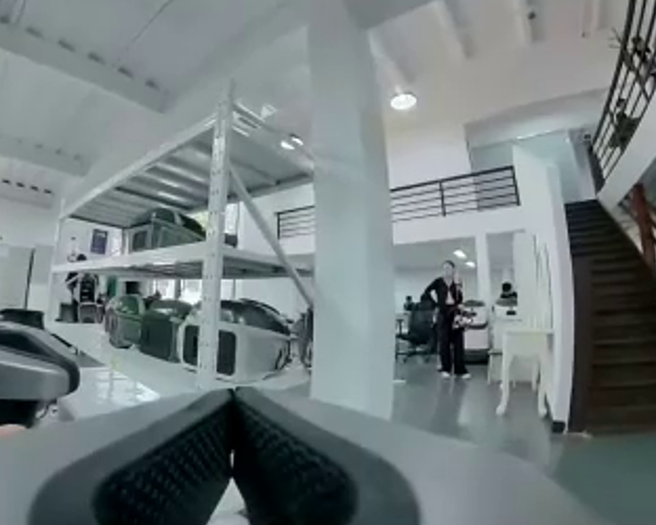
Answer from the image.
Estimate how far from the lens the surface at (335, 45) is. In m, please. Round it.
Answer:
I'd say 1.2m.
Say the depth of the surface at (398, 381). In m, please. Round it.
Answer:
Somewhere near 4.3m.
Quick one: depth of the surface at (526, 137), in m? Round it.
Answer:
About 7.4m.
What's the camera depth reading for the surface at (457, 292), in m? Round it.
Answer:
The camera is 4.6m from the surface at (457, 292).
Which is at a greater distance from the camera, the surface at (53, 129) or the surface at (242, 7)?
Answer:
That's the surface at (53, 129).
